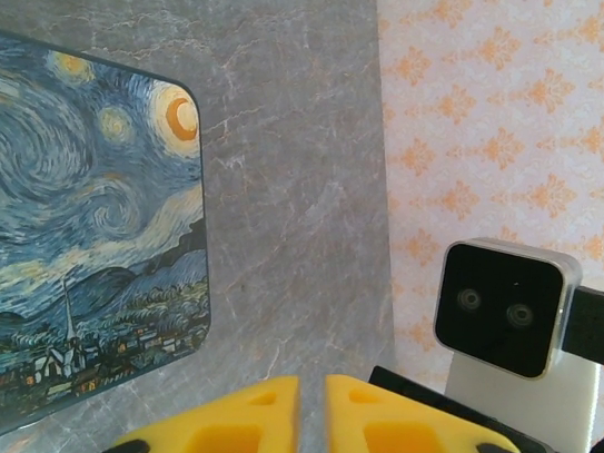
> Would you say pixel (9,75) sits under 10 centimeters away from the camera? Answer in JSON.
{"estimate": false}
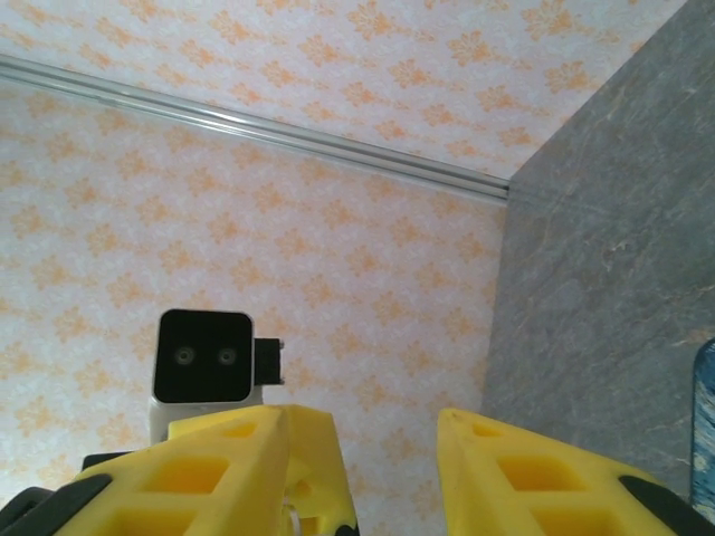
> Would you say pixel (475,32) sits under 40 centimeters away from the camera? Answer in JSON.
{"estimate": false}
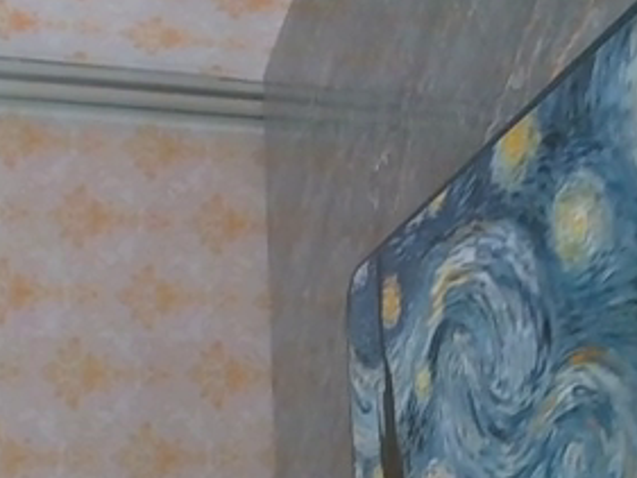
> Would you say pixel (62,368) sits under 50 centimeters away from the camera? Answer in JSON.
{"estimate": false}
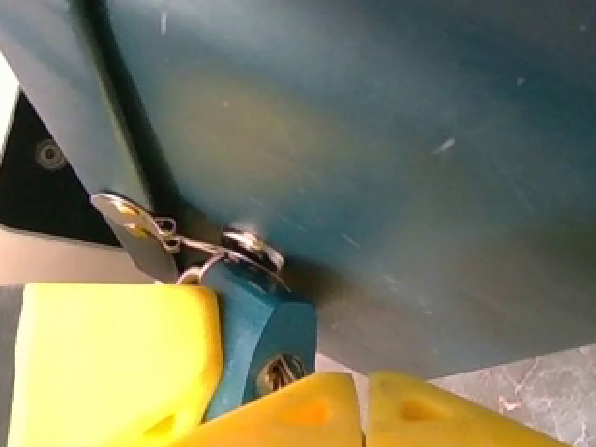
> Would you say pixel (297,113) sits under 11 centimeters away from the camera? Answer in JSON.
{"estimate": true}
